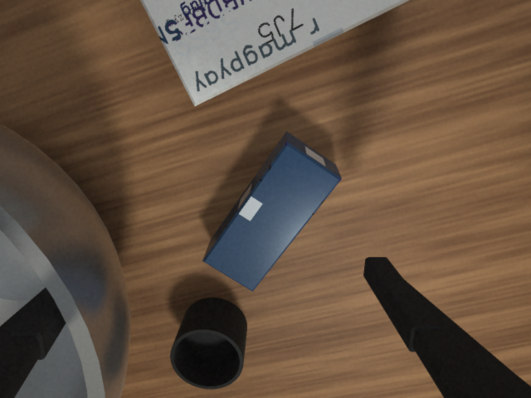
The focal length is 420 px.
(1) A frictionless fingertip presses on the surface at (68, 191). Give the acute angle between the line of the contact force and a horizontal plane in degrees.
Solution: 16
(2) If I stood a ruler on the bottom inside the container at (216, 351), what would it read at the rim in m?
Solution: 0.017
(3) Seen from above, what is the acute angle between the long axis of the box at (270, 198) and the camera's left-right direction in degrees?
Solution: 56
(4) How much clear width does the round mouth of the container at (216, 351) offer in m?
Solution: 0.028
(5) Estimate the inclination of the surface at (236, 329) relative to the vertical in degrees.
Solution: 1
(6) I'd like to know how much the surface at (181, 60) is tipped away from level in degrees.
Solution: 0
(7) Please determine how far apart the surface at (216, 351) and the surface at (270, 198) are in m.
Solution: 0.085
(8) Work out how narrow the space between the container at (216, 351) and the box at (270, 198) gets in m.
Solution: 0.021
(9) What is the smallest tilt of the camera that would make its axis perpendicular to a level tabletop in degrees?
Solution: 20
